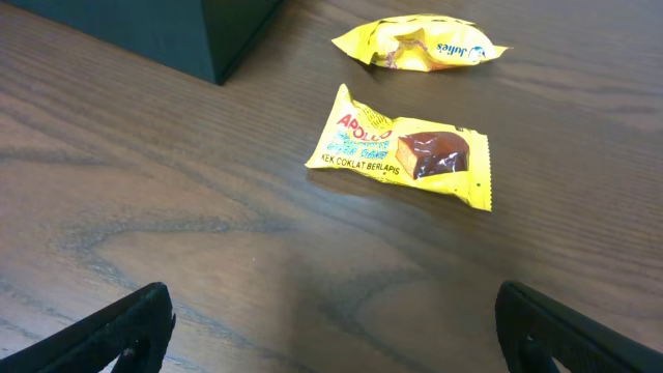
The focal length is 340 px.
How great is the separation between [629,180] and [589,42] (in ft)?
0.501

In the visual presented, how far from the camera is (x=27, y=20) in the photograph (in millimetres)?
232

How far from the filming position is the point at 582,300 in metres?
0.193

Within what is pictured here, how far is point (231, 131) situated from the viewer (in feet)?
0.700

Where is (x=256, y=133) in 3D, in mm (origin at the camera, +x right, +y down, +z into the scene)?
(-46, -33, 216)

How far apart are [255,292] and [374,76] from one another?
0.176 m

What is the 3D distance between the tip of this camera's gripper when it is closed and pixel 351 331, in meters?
0.084

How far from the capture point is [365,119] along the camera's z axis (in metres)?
0.196

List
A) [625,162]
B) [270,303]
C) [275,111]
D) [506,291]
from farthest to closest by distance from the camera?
[625,162]
[275,111]
[270,303]
[506,291]

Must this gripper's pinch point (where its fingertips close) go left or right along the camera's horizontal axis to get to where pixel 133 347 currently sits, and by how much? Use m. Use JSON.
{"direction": "left", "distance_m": 0.050}

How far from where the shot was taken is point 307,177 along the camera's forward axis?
0.674ft

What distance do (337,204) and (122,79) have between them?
0.539ft

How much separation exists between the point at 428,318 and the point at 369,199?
0.073 m

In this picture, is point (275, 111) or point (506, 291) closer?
point (506, 291)

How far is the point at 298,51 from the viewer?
25.5 centimetres

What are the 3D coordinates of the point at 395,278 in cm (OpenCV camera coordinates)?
(3.7, 5.1, 18.4)

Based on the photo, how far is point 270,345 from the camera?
0.160 meters

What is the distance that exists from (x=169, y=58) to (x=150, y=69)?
0.70 inches

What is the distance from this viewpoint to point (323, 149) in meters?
0.197

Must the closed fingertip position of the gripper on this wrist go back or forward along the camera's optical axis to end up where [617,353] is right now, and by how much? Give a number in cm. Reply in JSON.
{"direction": "back", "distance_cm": 3.6}

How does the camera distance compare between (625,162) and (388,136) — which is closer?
(388,136)

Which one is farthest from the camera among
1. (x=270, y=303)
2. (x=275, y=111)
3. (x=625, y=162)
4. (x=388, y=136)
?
(x=625, y=162)

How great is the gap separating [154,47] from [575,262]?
297 mm

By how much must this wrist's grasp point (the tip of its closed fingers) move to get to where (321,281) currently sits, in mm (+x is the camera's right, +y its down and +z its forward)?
(-3, 16, 83)

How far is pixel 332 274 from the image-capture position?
0.592 ft

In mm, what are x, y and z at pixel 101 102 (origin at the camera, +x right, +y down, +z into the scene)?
(-143, -52, 210)

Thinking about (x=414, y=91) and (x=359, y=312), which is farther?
(x=414, y=91)
